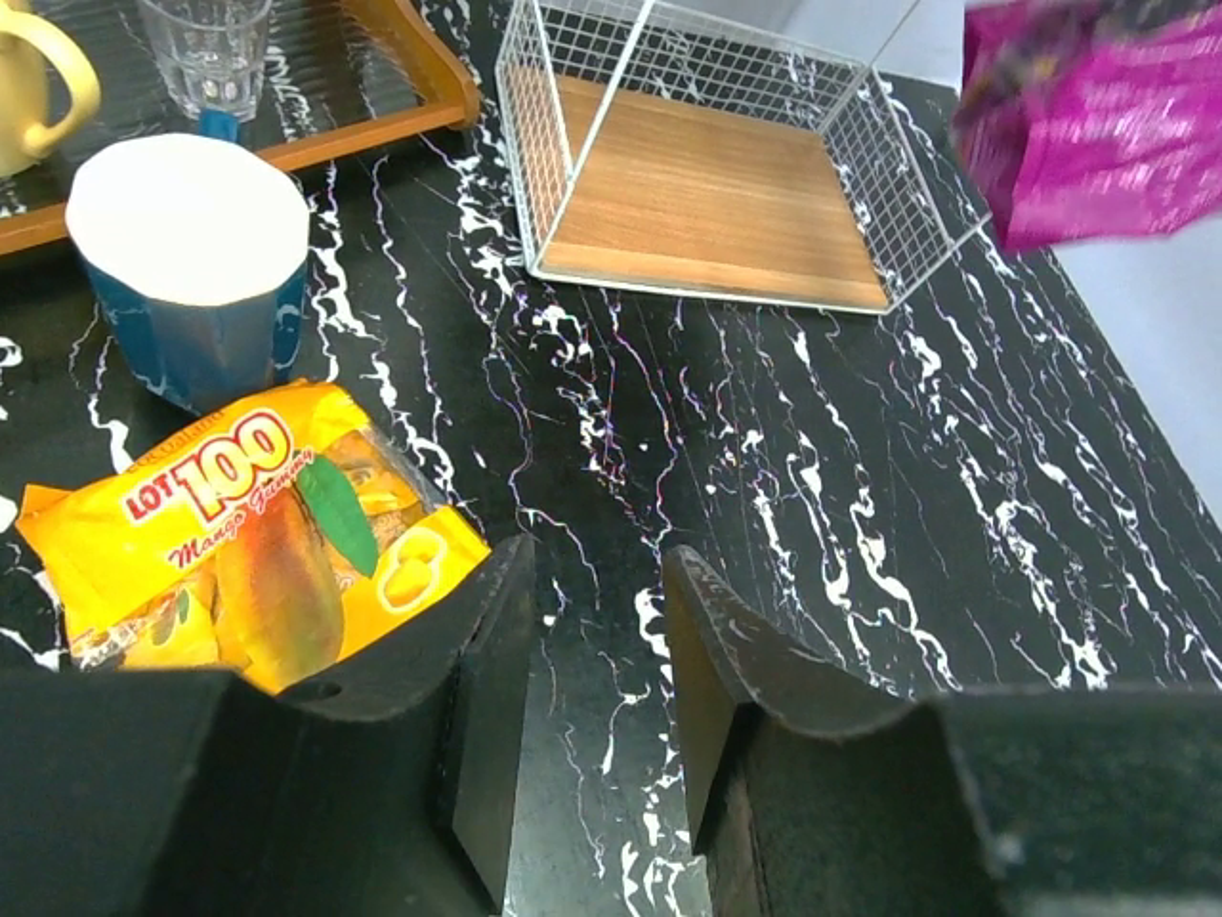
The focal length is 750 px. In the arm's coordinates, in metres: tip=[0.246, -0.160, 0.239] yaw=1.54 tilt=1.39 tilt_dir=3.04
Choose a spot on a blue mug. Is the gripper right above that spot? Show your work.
Blue mug: at (188, 230)
Going straight down, the gripper lands at: (420, 739)
Offset right in the picture ≈ -0.127 m
Offset up in the picture ≈ 0.157 m
Picture right, in the arm's axes = (cos(yaw), sin(yaw)) = (cos(1.54), sin(1.54)) = (0.031, 1.000)
Picture up, in the arm's axes = (-sin(yaw), cos(yaw)) = (-1.000, 0.031)
Move = offset right · picture right + offset up · picture up = -0.127 · (0.031, 1.000) + 0.157 · (-1.000, 0.031) = (-0.161, -0.122) m
New position = tip + move = (0.246, -0.160) + (-0.161, -0.122) = (0.085, -0.282) m
Distance to move = √((-0.161)² + (-0.122)²) = 0.202 m
Lined up (within 0.02 m)? 0.202 ≥ 0.02, so no
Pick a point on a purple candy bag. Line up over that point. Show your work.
Purple candy bag: at (1089, 119)
Going straight down, the gripper lands at: (420, 739)
Offset right in the picture ≈ 0.163 m
Offset up in the picture ≈ 0.173 m
Picture right, in the arm's axes = (cos(yaw), sin(yaw)) = (cos(1.54), sin(1.54)) = (0.031, 1.000)
Picture up, in the arm's axes = (-sin(yaw), cos(yaw)) = (-1.000, 0.031)
Move = offset right · picture right + offset up · picture up = 0.163 · (0.031, 1.000) + 0.173 · (-1.000, 0.031) = (-0.168, 0.168) m
New position = tip + move = (0.246, -0.160) + (-0.168, 0.168) = (0.078, 0.008) m
Distance to move = √((-0.168)² + 0.168²) = 0.238 m
Lined up already (within 0.02 m)? 0.238 ≥ 0.02, so no
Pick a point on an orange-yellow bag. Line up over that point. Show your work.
Orange-yellow bag: at (273, 539)
Going straight down, the gripper lands at: (420, 739)
Offset right in the picture ≈ -0.076 m
Offset up in the picture ≈ 0.062 m
Picture right, in the arm's axes = (cos(yaw), sin(yaw)) = (cos(1.54), sin(1.54)) = (0.031, 1.000)
Picture up, in the arm's axes = (-sin(yaw), cos(yaw)) = (-1.000, 0.031)
Move = offset right · picture right + offset up · picture up = -0.076 · (0.031, 1.000) + 0.062 · (-1.000, 0.031) = (-0.064, -0.074) m
New position = tip + move = (0.246, -0.160) + (-0.064, -0.074) = (0.182, -0.234) m
Distance to move = √((-0.064)² + (-0.074)²) = 0.098 m
Lined up already (within 0.02 m)? 0.098 ≥ 0.02, so no
